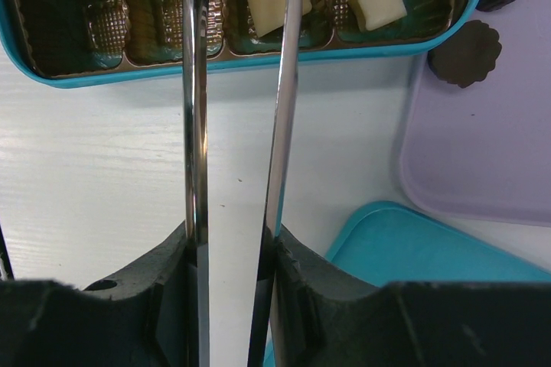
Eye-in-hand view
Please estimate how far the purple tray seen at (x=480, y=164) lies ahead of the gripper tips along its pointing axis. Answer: 44 mm
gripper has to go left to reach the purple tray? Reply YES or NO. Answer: NO
